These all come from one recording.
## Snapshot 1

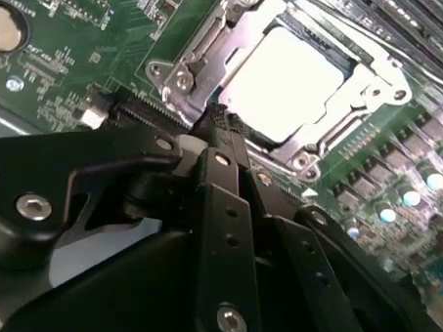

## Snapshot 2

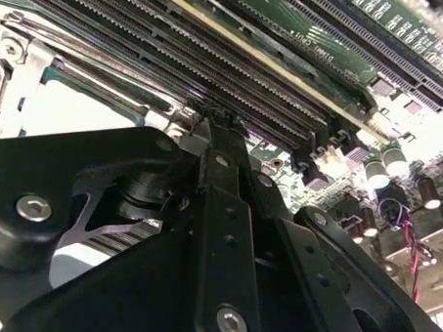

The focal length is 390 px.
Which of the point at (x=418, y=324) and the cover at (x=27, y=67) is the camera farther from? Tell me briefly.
The cover at (x=27, y=67), I'd say.

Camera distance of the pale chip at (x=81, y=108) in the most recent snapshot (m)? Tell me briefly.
Roughly 0.147 m from the viewpoint.

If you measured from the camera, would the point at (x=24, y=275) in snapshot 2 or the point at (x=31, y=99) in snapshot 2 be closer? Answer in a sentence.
The point at (x=24, y=275) in snapshot 2 is in front.

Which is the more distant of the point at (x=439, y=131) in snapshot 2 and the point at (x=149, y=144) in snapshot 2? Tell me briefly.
Probably the point at (x=439, y=131) in snapshot 2.

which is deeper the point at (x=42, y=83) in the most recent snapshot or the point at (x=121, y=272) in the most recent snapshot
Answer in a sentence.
The point at (x=42, y=83) in the most recent snapshot is more distant.

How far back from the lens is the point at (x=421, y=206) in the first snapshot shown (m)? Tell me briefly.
Roughly 0.213 m.

